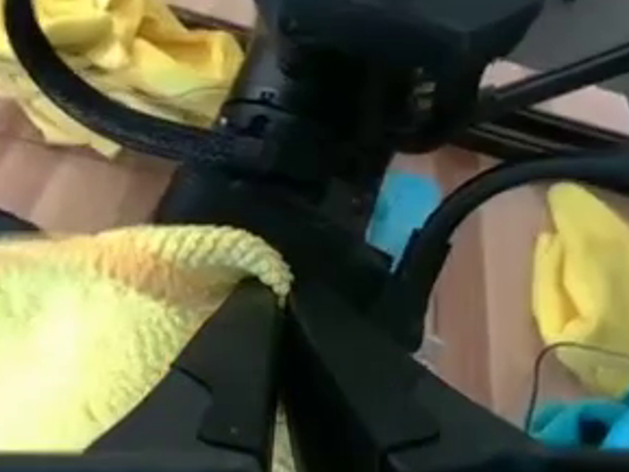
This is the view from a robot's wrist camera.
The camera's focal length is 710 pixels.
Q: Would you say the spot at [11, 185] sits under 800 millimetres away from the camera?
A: yes
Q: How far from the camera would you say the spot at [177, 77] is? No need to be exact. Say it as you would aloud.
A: five hundred one millimetres
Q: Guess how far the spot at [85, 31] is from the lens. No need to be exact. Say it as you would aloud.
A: four hundred ninety-eight millimetres
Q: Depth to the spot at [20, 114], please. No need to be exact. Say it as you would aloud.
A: five hundred thirty-six millimetres
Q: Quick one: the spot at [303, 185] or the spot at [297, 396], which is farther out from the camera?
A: the spot at [303, 185]
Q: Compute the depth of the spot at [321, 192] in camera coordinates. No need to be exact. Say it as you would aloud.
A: one hundred ninety-nine millimetres
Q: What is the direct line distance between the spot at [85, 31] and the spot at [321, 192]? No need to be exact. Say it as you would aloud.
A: three hundred seventy-two millimetres
